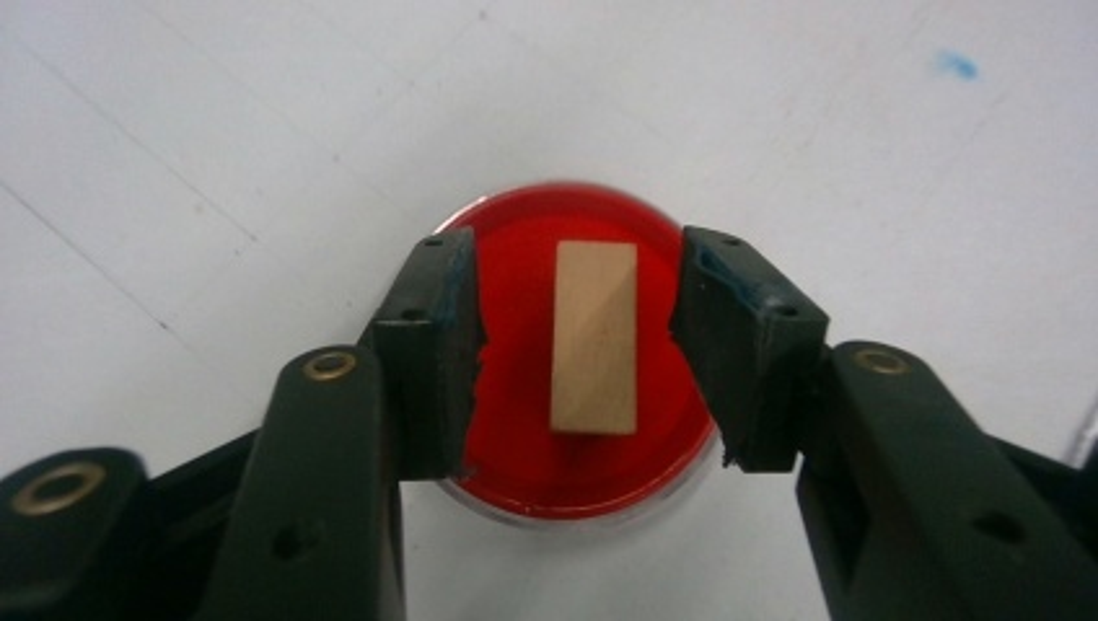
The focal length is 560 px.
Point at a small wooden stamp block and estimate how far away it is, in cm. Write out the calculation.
Pixel: (596, 337)
Edge pixels: (593, 241), (593, 433)
Size in pixels = 433 − 241 = 192 px
Actual size ≈ 3.6 cm
Depth = focal length × actual size ÷ size in pixels = 560 × 3.6 ÷ 192 = 10.5 cm
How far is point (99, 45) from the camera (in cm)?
15.9
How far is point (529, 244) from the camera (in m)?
0.134
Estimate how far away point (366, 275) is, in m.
0.144
